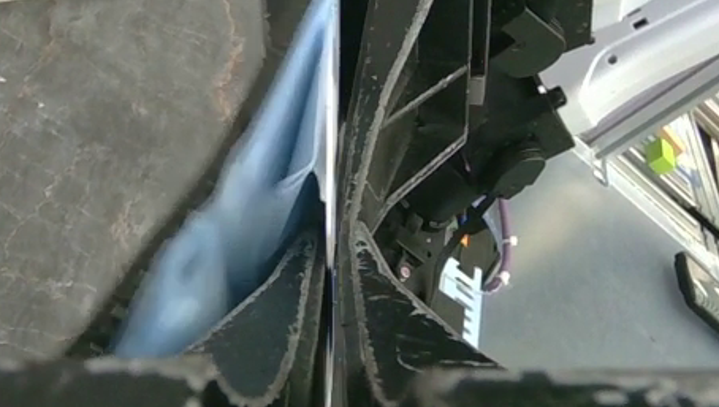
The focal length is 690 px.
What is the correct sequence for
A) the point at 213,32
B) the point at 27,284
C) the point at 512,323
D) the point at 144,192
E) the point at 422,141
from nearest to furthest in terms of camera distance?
the point at 422,141
the point at 27,284
the point at 144,192
the point at 213,32
the point at 512,323

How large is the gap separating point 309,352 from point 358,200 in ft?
0.28

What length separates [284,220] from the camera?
0.14m

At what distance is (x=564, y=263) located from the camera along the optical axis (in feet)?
2.12

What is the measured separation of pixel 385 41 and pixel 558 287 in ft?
1.61

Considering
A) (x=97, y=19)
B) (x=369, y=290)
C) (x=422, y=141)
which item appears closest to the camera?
(x=369, y=290)

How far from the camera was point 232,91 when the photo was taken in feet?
1.55

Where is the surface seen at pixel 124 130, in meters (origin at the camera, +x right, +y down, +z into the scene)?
(-0.138, -0.043, 0.397)

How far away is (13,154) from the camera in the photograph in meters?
0.34

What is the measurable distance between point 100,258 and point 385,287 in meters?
0.28

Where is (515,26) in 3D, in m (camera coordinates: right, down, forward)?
(0.071, -0.081, 0.307)

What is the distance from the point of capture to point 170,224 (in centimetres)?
38.6

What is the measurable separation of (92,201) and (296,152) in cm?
24.9

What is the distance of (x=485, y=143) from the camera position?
1.444 ft

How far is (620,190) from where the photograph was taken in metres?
0.82

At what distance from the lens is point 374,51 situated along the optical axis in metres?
0.17

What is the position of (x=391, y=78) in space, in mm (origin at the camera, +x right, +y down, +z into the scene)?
(8, -32, 175)

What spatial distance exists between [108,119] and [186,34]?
10.9 cm

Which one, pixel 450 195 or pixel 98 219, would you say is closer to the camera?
pixel 98 219

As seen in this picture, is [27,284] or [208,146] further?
[208,146]

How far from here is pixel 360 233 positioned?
134 mm

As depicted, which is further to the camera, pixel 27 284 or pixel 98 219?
pixel 98 219

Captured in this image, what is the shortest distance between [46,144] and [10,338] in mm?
108
